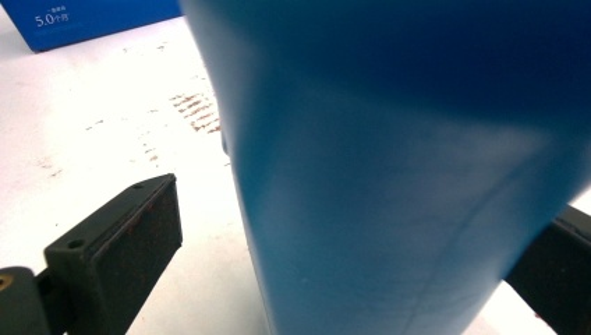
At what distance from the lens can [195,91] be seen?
295 millimetres

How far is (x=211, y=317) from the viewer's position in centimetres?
15.0

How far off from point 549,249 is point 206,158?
0.206 meters

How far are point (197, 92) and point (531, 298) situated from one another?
0.286 metres

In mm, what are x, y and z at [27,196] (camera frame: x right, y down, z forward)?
(-182, 20, 205)

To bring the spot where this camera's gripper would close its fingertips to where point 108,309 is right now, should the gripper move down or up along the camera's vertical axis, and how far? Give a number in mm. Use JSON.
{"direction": "down", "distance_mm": 23}

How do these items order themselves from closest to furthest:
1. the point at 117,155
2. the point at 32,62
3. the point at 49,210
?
the point at 49,210 → the point at 117,155 → the point at 32,62

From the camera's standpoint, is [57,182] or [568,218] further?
[57,182]

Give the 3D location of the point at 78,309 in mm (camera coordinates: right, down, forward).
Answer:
(-44, 29, 61)

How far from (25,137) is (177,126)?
123 mm

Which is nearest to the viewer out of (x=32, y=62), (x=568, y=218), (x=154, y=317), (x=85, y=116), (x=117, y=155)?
(x=568, y=218)

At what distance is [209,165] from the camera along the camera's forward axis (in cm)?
22.4

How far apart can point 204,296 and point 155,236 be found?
0.093 metres

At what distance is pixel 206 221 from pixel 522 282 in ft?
0.527

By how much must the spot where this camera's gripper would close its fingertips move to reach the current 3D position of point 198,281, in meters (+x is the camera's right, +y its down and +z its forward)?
(-0.061, 0.055, 0.051)

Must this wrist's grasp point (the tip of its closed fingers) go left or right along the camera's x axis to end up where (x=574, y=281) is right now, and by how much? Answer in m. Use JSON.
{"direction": "right", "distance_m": 0.050}

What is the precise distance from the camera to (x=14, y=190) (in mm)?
208

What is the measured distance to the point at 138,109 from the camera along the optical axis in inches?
10.79

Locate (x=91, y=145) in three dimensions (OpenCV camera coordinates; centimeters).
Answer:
(-16.3, -1.7, 24.0)

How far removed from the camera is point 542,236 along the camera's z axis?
6.8cm

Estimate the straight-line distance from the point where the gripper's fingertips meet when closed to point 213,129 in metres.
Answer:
0.165

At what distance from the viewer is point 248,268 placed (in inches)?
6.63

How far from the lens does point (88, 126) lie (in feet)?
0.844

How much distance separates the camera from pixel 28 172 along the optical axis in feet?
0.721

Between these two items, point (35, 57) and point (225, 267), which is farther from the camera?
point (35, 57)

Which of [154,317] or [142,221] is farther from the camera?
[154,317]

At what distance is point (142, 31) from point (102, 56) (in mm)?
74
